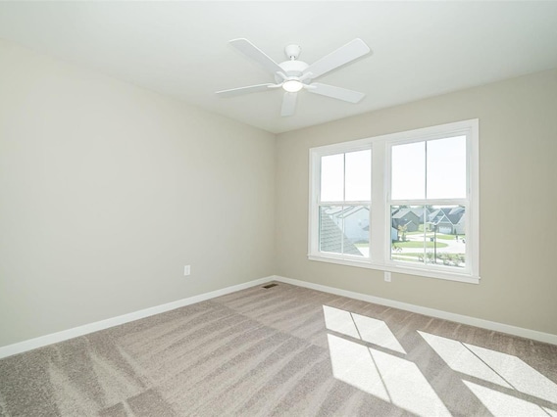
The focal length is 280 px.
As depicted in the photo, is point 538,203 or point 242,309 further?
point 242,309

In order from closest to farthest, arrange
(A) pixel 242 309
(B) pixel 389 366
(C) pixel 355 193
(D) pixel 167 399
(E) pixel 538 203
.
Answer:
(D) pixel 167 399 < (B) pixel 389 366 < (E) pixel 538 203 < (A) pixel 242 309 < (C) pixel 355 193

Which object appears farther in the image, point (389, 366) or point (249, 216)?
point (249, 216)

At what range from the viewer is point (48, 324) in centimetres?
250

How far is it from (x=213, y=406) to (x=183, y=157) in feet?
9.07

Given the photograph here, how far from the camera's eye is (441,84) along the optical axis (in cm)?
295

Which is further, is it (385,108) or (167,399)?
(385,108)

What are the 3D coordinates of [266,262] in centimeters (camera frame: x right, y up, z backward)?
(-21, -93, -472)

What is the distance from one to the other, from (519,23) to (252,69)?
6.96 ft

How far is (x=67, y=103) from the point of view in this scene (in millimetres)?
2629

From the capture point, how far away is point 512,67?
2.57 m

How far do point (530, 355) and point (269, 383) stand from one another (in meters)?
2.23

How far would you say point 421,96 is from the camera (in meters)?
3.25

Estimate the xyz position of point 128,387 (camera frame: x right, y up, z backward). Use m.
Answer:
(-1.02, -1.22, -1.90)

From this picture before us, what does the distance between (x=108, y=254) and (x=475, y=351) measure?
3609 mm

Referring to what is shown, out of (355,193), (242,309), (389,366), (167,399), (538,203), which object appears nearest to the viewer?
(167,399)

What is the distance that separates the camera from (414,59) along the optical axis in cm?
248

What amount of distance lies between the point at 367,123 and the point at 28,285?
411cm

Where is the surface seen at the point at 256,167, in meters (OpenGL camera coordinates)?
(-0.36, 0.67, -4.57)

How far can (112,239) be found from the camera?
2927 mm

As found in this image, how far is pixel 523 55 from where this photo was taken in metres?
2.38

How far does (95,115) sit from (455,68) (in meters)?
3.57

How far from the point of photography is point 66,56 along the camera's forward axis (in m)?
2.55
